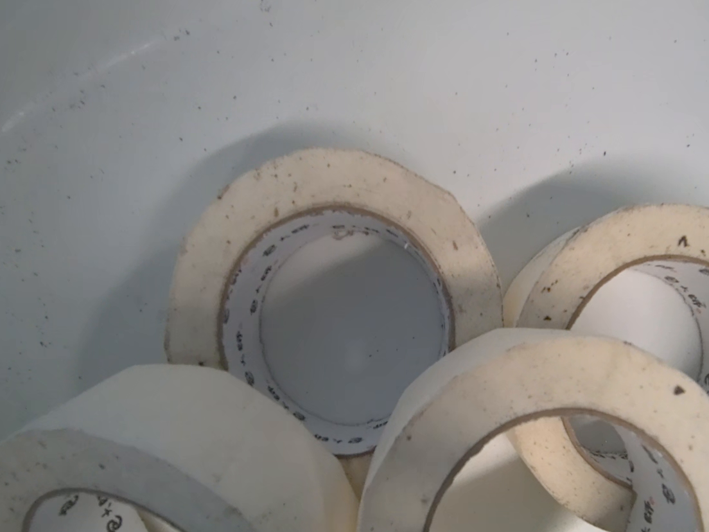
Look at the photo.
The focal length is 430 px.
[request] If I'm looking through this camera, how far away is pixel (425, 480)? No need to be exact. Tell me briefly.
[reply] About 106 mm from the camera.
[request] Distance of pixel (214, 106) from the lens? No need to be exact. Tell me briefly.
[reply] The camera is 194 mm from pixel (214, 106).
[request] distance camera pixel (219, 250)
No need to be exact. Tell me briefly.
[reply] Around 154 mm.
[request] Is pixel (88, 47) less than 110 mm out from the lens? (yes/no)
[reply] No.
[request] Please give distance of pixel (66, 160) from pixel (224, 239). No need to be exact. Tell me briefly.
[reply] Just about 90 mm.
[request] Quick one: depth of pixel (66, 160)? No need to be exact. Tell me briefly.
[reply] That's 202 mm.
